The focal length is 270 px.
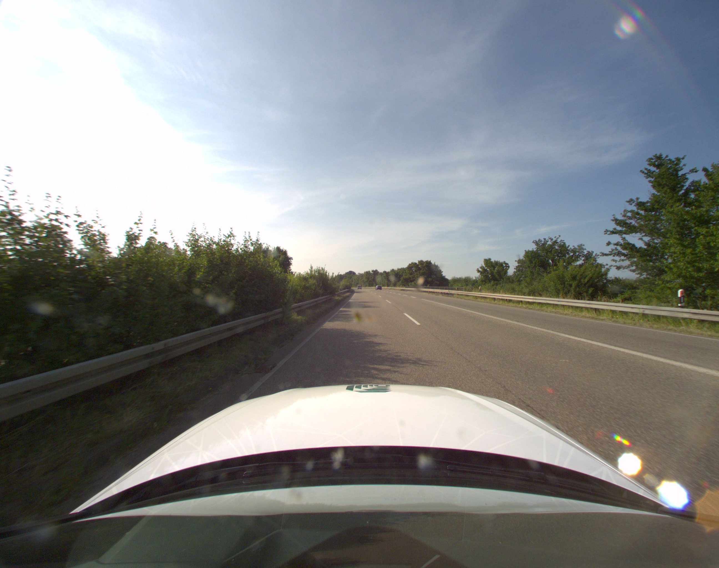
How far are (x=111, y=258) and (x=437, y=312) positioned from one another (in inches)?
501

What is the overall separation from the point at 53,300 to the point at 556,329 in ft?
37.6

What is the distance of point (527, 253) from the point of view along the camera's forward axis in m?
28.3

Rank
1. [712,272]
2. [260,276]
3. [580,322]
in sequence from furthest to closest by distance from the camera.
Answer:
[712,272]
[580,322]
[260,276]

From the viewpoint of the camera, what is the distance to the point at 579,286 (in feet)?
59.6

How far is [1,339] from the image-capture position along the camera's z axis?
242 cm

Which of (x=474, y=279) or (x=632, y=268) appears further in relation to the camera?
(x=474, y=279)

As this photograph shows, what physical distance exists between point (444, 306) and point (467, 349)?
1249 cm

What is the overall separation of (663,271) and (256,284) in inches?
810

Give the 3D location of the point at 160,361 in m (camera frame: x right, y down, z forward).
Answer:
(-2.81, 1.07, 3.70)

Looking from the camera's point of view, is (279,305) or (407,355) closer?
(407,355)

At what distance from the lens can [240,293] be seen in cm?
608

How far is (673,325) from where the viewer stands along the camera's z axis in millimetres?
9570

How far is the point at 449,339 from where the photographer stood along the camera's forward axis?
7.45 metres

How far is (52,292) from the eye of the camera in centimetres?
295

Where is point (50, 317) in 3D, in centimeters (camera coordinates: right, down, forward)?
(-303, 33, 259)

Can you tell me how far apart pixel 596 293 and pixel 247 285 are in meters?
21.6

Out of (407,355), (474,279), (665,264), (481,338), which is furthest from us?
(474,279)

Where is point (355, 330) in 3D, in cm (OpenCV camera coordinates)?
(-31, 161, 911)

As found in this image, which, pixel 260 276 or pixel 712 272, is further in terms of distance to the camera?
pixel 712 272

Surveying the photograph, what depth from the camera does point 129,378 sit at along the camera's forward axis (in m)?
3.48

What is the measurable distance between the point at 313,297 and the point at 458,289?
23686 mm

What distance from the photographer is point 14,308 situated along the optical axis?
8.10ft
